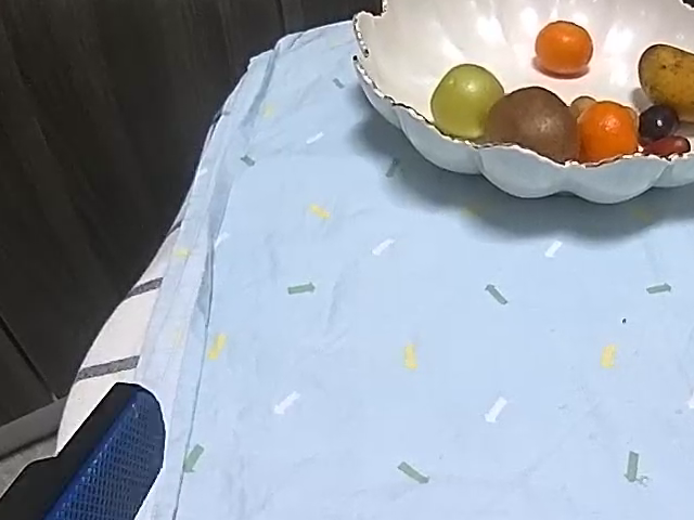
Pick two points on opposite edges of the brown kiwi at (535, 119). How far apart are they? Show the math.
Real size ≈ 5.1 cm
Opposite edges: (491, 108), (577, 131)
Apparent size = √((577 − 491)² + (131 − 108)²) = 89 px
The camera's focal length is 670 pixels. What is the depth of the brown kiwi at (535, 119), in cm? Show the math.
Distance from the camera = focal length × real size / apparent size = 670 × 5.1 / 89 = 38.4 cm
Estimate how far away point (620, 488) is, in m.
0.255
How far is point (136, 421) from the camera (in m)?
0.096
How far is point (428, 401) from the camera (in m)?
0.293
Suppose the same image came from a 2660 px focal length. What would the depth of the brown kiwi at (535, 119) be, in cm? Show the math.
Distance from the camera = focal length × real size / apparent size = 2660 × 5.1 / 89 = 152.4 cm
